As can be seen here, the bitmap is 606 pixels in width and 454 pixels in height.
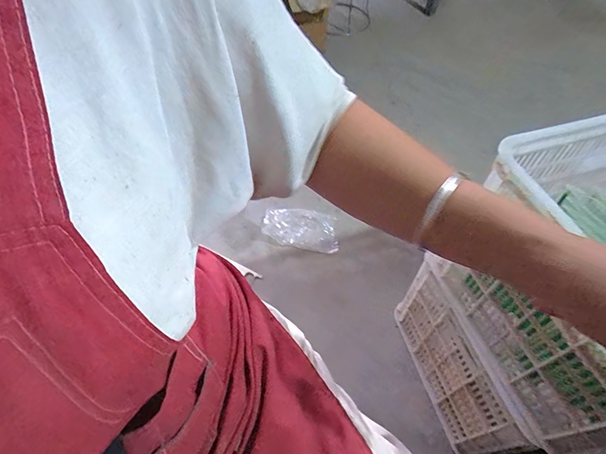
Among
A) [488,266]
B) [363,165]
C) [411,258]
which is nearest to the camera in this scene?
[488,266]

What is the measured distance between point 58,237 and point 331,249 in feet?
3.47

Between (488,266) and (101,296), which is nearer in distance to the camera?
(101,296)

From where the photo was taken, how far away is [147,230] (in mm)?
184

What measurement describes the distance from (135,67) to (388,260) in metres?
1.09

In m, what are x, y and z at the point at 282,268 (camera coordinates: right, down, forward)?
(-0.064, 0.129, 1.163)

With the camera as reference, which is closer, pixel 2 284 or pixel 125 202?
pixel 2 284

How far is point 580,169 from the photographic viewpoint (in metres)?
0.70

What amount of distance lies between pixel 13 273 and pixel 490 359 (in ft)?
2.46

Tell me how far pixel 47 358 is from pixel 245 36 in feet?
0.59

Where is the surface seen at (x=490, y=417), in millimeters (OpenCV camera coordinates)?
(366, 373, 725)

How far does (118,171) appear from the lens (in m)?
0.17

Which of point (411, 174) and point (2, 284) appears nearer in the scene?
point (2, 284)

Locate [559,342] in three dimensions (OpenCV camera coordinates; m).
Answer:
(0.364, 0.165, 0.529)

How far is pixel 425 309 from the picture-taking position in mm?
876

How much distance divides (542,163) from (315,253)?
672mm

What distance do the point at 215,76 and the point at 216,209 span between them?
0.09 meters

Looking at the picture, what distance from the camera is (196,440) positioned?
0.996ft

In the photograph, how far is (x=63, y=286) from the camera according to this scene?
148 mm

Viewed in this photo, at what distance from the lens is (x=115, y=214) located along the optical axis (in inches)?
6.67

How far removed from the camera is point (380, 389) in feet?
3.17

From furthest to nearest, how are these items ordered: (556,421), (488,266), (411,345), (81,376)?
1. (411,345)
2. (556,421)
3. (488,266)
4. (81,376)

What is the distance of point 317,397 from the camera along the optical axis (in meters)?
0.40
